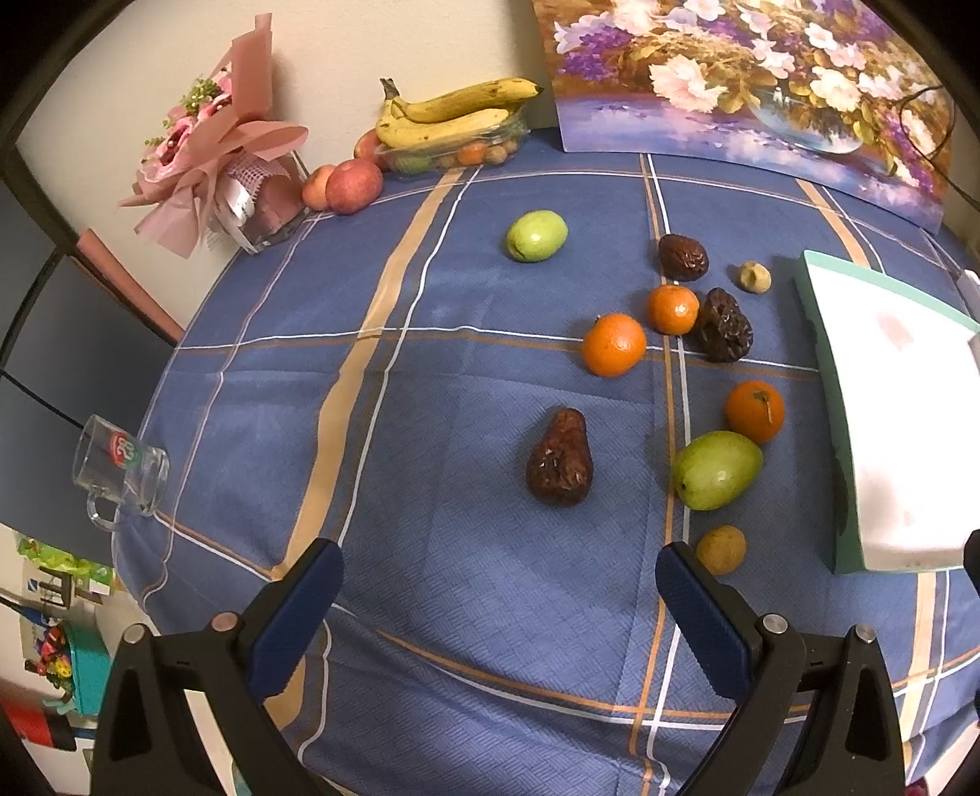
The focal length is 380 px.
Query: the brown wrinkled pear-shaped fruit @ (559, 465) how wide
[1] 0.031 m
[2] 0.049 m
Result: [1]
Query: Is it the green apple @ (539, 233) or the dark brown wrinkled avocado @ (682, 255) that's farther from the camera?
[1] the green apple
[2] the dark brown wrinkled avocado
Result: [1]
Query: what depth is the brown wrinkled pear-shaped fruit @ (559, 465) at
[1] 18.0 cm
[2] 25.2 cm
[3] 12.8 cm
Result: [1]
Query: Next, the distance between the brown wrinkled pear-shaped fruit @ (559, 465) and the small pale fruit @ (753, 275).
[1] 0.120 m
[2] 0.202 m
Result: [2]
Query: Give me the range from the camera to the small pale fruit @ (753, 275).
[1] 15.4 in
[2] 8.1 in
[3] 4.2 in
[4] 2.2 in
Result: [2]
